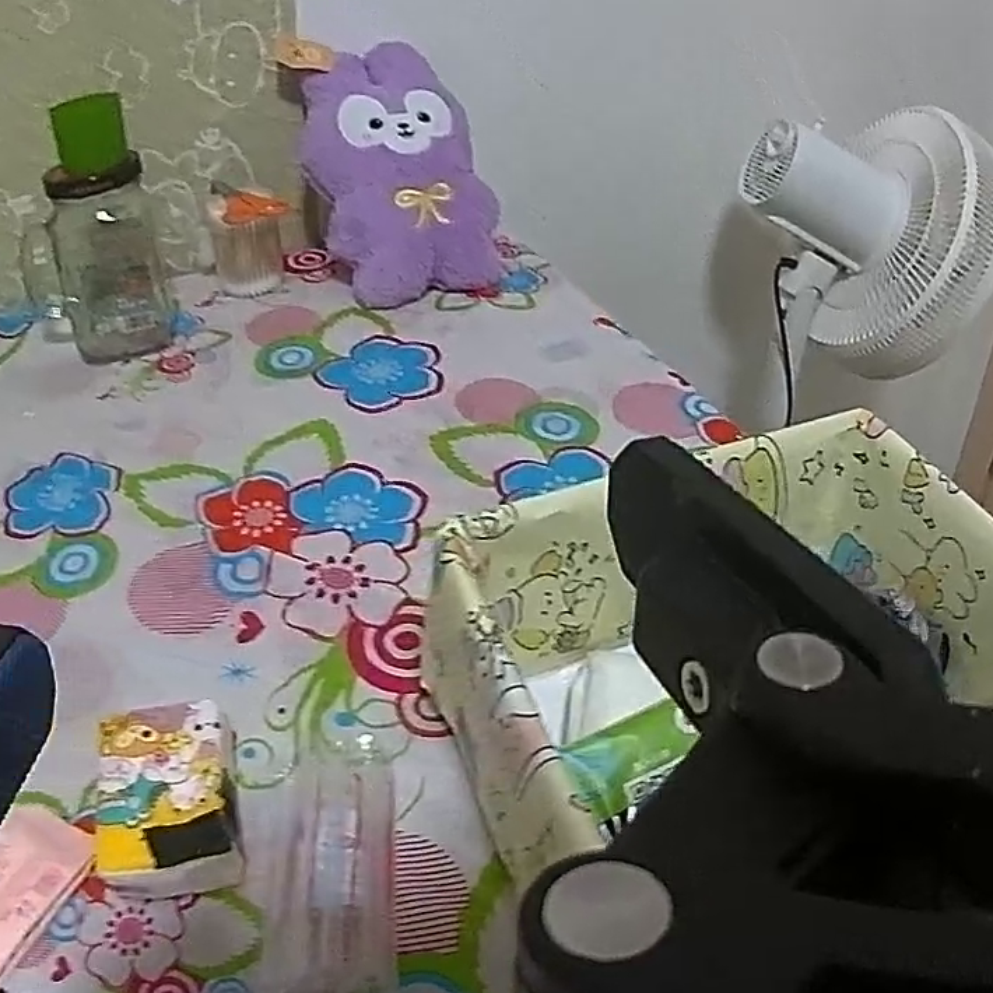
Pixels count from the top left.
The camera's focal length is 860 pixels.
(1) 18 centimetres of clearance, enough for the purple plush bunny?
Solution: yep
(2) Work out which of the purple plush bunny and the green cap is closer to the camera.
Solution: the green cap
